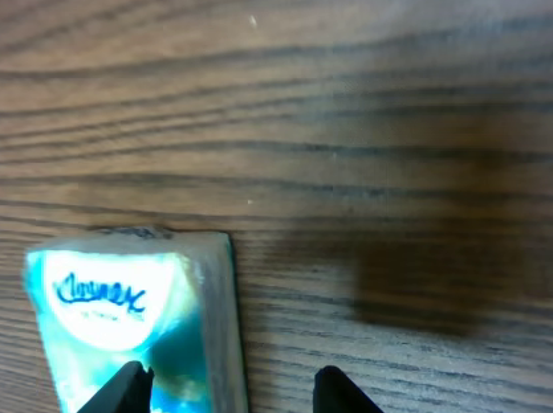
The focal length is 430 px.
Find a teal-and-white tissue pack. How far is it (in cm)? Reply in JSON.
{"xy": [131, 290], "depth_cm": 10.2}
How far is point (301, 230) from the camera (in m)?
0.110
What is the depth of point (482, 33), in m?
0.085
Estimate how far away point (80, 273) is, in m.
0.106
